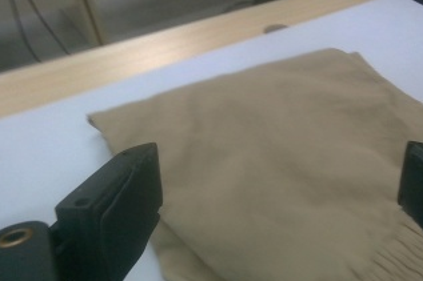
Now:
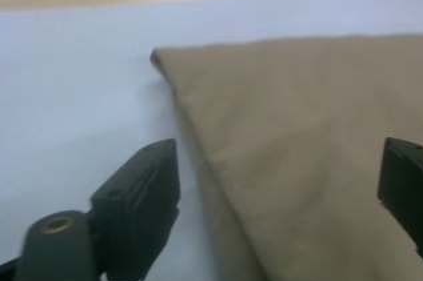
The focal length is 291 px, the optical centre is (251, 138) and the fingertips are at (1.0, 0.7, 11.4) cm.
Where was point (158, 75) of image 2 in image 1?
[96, 130]
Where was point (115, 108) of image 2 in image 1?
[72, 156]
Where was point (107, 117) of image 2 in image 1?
[67, 162]
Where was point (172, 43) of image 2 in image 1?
[98, 109]
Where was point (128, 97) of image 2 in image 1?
[78, 148]
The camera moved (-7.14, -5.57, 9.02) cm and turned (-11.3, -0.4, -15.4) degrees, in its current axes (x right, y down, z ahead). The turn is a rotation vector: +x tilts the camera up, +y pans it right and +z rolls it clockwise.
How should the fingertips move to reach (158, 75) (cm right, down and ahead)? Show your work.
Same point in image 1: (96, 130)
Lens distortion: small
Without the rotation = (96, 130) rotated by (11.3, 0.4, 15.4) degrees = (108, 30)
Shift in x = 108 - 158 = -50 px
Pixels from centre = 108 - 251 = -143 px
Depth = (focal length × move right - pixels from centre × move ahead) / shift = (291 × (-7.14) - (-143) × 9.02) / (-50) = (-2077.74 - (-1289.86)) / (-50) = -787.88 / (-50) = 15.8 cm
Right of the camera = (x - centre x) × depth / focal length = (158 - 251) × 15.8 / 291 = -5.0 cm
Down from the camera = (y - centre y) × depth / focal length = (75 - 138) × 15.8 / 291 = -3.4 cm
From the fingertips = (right, down, depth) - fingertips = (-5.0, -3.4, 15.8) - (1.0, 0.7, 11.4) = (-6.0, -4.1, 4.4) cm
Is that point where the fingertips would close? no
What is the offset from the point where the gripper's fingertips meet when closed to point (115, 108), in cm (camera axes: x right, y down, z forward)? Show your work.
Same point in image 1: (72, 156)
Lens distortion: small
Without the rotation = (72, 156) rotated by (11.3, 0.4, 15.4) degrees = (80, 50)
Shift in y = 50 - 108 = -58 px
Pixels from centre = 50 - 138 = -88 px
Depth = (focal length × move down - pixels from centre × move ahead) / shift = (291 × (-5.57) - (-88) × 9.02) / (-58) = (-1620.87 - (-793.76)) / (-58) = -827.11 / (-58) = 14.3 cm
Right of the camera = (x - centre x) × depth / focal length = (115 - 251) × 14.3 / 291 = -6.7 cm
Down from the camera = (y - centre y) × depth / focal length = (108 - 138) × 14.3 / 291 = -1.5 cm
From the fingertips = (right, down, depth) - fingertips = (-6.7, -1.5, 14.3) - (1.0, 0.7, 11.4) = (-7.7, -2.2, 2.9) cm
Is that point where the fingertips would close? no
